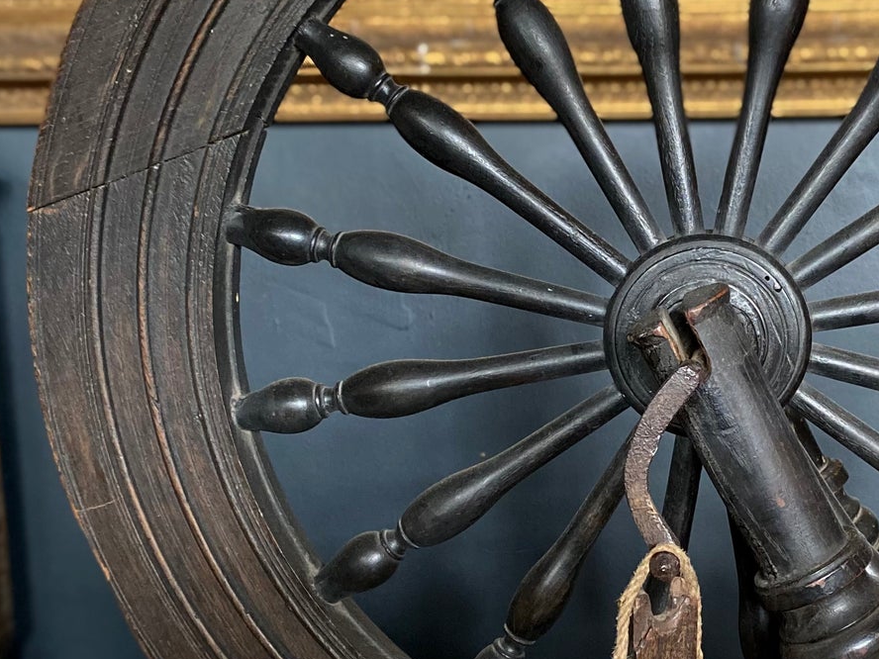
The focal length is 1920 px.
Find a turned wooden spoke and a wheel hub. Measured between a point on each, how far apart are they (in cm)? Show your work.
Turned wooden spoke: pixel (777, 14), depth ≈ 70.2 cm
Wheel hub: pixel (746, 298), depth ≈ 68.7 cm
Offset across the image ≈ 10.5 cm
Depth offset = 70.2 - 68.7 = 1.5 cm
Straight-line distance = sqrt(offset across the image^2 + depth offset^2) = sqrt(10.5^2 + 1.5^2) = 10.6 cm
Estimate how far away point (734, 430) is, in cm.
63.5
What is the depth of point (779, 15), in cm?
70.2
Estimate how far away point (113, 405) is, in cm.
70.7
